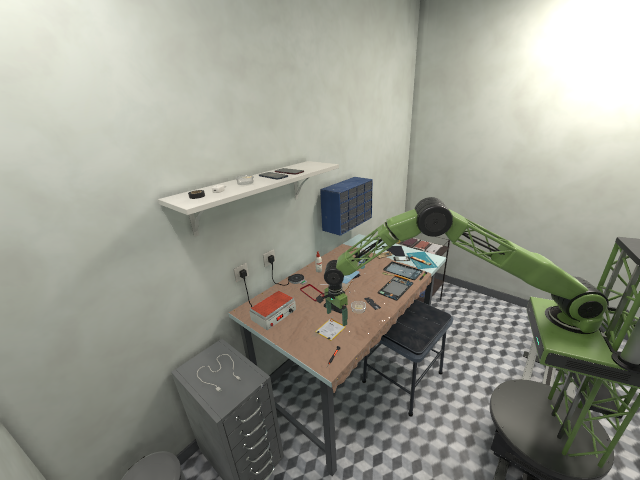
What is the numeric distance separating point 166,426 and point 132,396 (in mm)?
305

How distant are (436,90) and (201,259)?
2319mm

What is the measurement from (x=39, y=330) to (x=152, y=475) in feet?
2.45

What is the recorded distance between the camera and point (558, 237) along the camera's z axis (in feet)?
7.54

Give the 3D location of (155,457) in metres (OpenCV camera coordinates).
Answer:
(-0.722, 0.954, 1.298)

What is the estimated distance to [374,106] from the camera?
2211mm

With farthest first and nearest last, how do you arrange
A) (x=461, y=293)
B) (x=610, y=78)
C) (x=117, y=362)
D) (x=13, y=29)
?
(x=461, y=293)
(x=610, y=78)
(x=117, y=362)
(x=13, y=29)

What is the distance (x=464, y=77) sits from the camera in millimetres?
2329

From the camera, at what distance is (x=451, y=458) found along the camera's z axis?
1.57 metres

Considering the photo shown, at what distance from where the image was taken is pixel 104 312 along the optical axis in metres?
1.15

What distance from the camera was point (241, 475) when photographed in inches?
54.14

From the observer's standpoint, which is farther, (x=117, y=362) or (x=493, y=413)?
(x=493, y=413)

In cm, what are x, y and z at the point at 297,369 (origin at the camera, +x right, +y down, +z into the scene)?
(-16.4, 94.2, 215.1)

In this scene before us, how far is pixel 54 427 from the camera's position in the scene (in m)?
1.12

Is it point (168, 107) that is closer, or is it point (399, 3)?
point (168, 107)

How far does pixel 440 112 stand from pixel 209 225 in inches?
85.58

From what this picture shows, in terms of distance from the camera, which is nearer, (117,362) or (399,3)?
(117,362)

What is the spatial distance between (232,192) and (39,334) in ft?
2.70

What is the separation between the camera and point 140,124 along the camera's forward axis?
3.589ft

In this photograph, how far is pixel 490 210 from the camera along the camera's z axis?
254.6cm

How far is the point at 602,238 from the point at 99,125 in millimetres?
3024

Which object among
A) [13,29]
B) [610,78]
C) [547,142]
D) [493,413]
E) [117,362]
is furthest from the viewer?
[547,142]

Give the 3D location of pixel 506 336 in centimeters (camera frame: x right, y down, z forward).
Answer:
(147.2, 76.2, 233.5)
